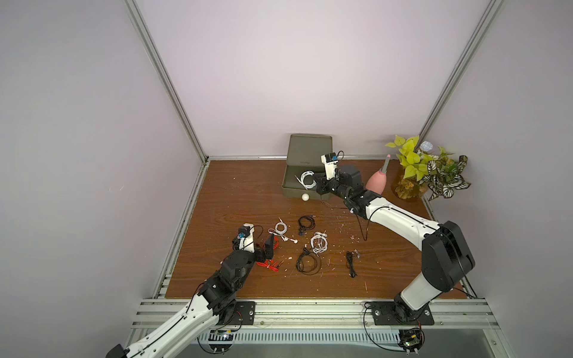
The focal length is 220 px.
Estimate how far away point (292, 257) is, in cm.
87.6
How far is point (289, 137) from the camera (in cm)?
102.5
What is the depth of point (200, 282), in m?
0.625
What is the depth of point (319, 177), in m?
0.755
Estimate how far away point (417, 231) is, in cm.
49.1
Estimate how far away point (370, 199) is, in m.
0.633
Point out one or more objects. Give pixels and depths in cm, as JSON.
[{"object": "potted green plant", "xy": [411, 183], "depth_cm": 96.2}]
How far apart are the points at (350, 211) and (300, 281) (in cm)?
36.9
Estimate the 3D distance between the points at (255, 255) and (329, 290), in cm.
30.9
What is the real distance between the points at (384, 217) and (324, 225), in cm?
43.6
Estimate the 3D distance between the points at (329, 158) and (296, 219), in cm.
37.6
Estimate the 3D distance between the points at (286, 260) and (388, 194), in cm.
59.2
